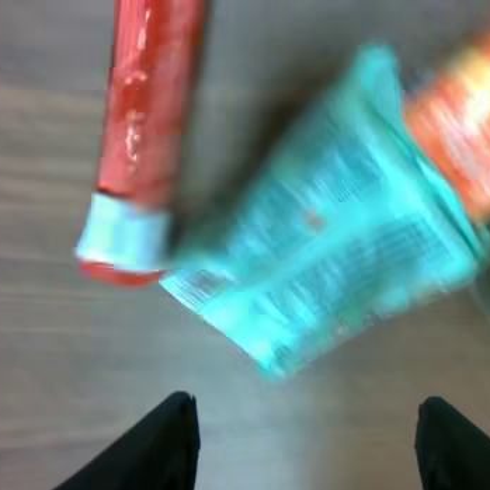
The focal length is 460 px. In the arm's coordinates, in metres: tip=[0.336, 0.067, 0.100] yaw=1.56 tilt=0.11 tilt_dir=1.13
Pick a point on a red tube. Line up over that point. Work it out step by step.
Red tube: at (121, 250)
Going straight down, the gripper lands at: (292, 257)
Gap right in the image ≈ -0.061 m
Gap up in the image ≈ 0.000 m
Image right, in the arm's axes = (cos(yaw), sin(yaw)) = (cos(1.56), sin(1.56)) = (0.011, 1.000)
Image up, in the arm's axes = (-sin(yaw), cos(yaw)) = (-1.000, 0.011)
Move = gap right × image right + gap up × image up = -0.061 × (0.011, 1.000) + 0.000 × (-1.000, 0.011) = (-0.001, -0.061) m
New position = tip + move = (0.336, 0.067) + (-0.001, -0.061) = (0.335, 0.006) m
Length of the move = √((-0.001)² + (-0.061)²) = 0.061 m
Lined up before moving (within 0.02 m)? 0.061 ≥ 0.02, so no
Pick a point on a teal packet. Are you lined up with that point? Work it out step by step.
Teal packet: at (346, 239)
Going straight down, the gripper lands at: (292, 257)
Gap right in the image ≈ 0.017 m
Gap up in the image ≈ 0.010 m
Image right, in the arm's axes = (cos(yaw), sin(yaw)) = (cos(1.56), sin(1.56)) = (0.011, 1.000)
Image up, in the arm's axes = (-sin(yaw), cos(yaw)) = (-1.000, 0.011)
Move = gap right × image right + gap up × image up = 0.017 × (0.011, 1.000) + 0.010 × (-1.000, 0.011) = (-0.010, 0.017) m
New position = tip + move = (0.336, 0.067) + (-0.010, 0.017) = (0.326, 0.084) m
Length of the move = √((-0.010)² + 0.017²) = 0.01972 m
Lined up (within 0.02 m)? 0.01972 < 0.02, so yes
